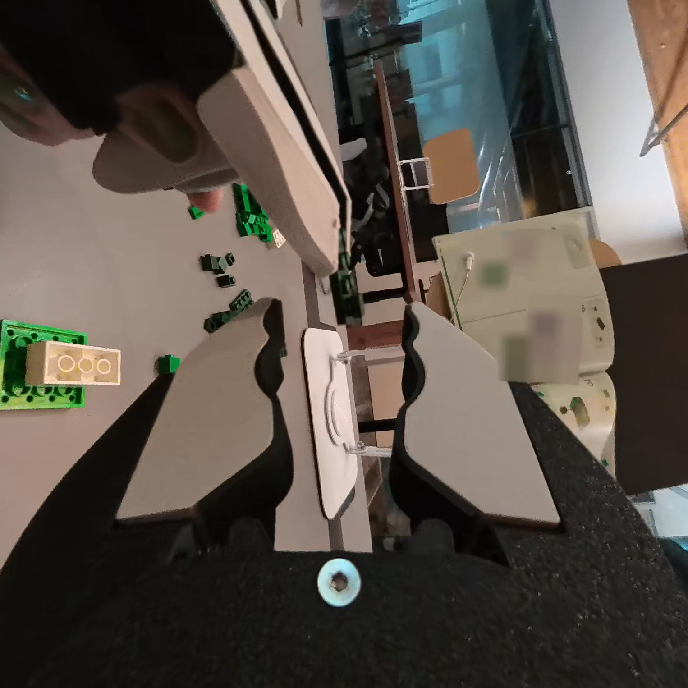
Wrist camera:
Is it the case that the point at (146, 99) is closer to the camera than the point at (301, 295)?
Yes.
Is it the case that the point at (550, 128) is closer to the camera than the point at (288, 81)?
No.
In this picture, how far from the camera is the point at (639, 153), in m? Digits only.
3.33
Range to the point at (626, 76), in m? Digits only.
3.41
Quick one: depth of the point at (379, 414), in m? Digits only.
4.00
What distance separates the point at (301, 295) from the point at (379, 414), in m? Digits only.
3.68
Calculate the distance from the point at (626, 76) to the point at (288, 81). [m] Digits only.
4.96
